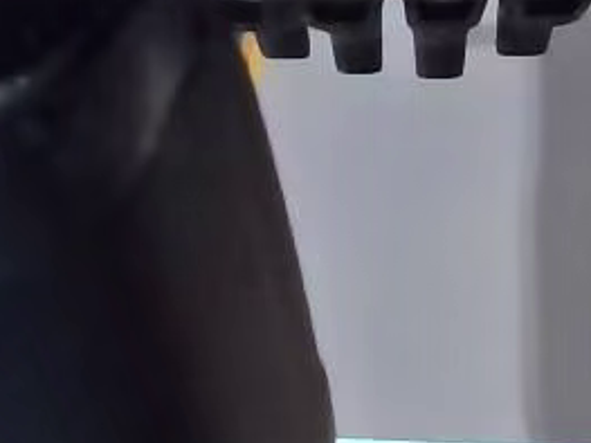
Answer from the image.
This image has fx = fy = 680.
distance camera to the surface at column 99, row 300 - 2.1 in
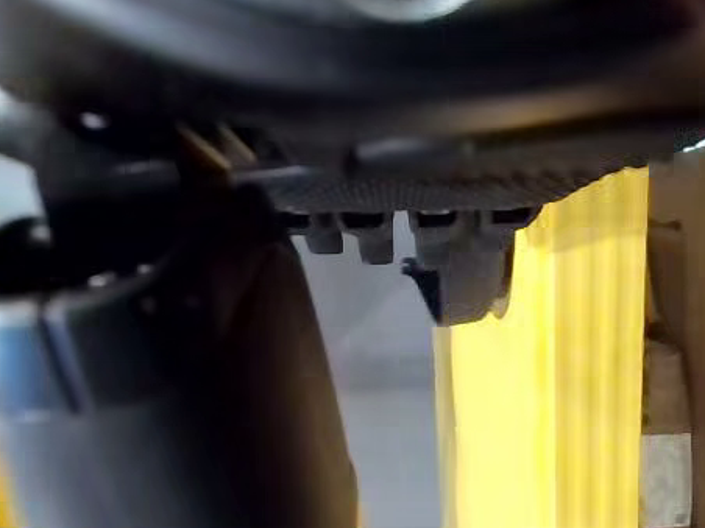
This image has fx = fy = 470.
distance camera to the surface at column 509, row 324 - 8.3 in
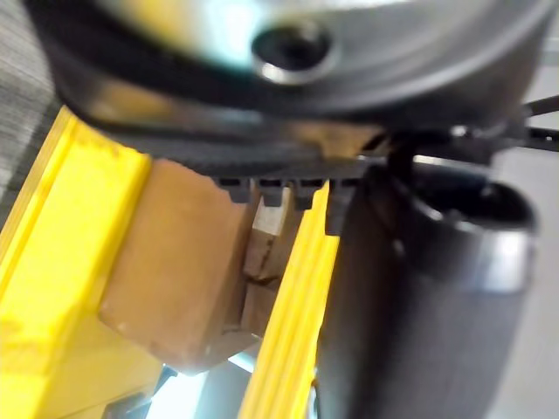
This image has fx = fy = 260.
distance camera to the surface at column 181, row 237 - 20.1 in
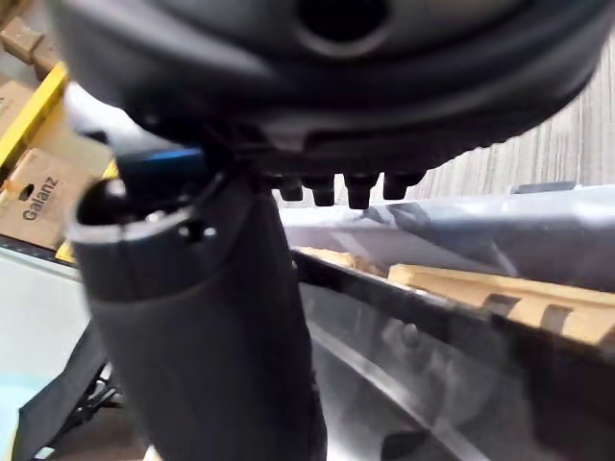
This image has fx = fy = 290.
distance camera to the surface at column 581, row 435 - 2.7 in
